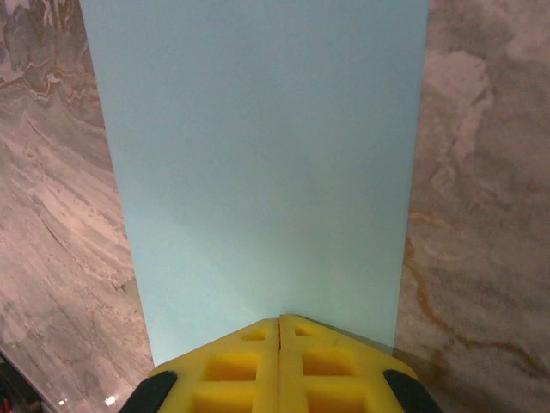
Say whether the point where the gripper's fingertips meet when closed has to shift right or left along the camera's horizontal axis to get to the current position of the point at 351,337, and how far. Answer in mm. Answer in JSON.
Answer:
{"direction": "right", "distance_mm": 18}

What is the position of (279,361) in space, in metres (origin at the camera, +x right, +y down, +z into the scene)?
(0.001, 0.031, 0.067)

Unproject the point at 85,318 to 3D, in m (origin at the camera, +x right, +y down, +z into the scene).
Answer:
(-0.108, 0.063, 0.188)

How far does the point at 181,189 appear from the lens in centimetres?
10.5

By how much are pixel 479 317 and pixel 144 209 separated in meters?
0.105

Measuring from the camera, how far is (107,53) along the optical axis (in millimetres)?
108

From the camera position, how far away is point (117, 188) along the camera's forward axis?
0.128 meters

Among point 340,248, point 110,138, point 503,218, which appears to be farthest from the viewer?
point 110,138

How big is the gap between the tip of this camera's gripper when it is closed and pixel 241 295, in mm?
17

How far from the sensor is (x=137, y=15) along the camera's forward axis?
3.73 inches

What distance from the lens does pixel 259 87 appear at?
78 mm

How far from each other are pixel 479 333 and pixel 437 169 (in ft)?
0.109

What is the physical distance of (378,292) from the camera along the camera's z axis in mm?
75

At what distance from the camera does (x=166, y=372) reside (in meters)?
0.064

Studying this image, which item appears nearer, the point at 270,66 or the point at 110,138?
the point at 270,66

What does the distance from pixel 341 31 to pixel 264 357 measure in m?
0.067

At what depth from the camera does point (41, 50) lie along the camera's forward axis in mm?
132

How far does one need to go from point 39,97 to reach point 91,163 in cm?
4.3

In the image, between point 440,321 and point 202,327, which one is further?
point 202,327

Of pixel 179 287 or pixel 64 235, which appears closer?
pixel 179 287

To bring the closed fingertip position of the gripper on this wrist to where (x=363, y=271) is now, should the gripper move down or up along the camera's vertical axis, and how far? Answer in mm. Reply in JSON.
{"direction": "up", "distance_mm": 21}

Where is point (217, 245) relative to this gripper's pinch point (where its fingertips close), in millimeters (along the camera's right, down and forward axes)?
(-19, -24, 9)

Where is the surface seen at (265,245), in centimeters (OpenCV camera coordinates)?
(-0.3, 1.1, 9.1)

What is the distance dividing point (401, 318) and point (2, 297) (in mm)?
351

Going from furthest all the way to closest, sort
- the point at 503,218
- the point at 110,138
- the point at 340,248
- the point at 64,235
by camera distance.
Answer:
the point at 64,235 → the point at 110,138 → the point at 340,248 → the point at 503,218

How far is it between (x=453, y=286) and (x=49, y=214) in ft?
0.623

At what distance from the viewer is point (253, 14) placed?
7.3cm
